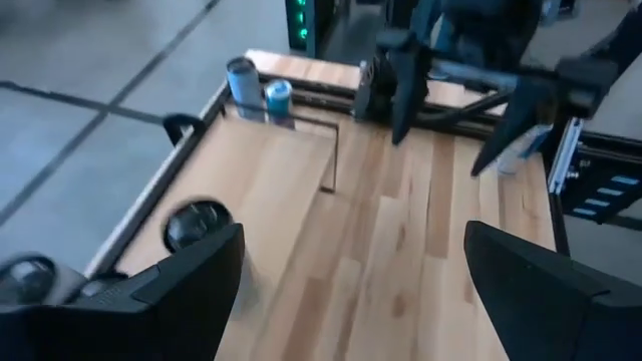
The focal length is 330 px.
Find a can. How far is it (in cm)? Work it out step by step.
Pixel: (242, 69)
Edges: (231, 93), (260, 87)
Apparent span = √((260 − 231)² + (93 − 87)²) = 30 px
Actual span ≈ 5.6 cm
Distance from the camera = focal length × actual span / apparent span = 330 × 5.6 / 30 = 61.6 cm
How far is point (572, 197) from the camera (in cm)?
76.7
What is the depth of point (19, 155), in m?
1.757
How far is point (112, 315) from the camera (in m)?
0.049
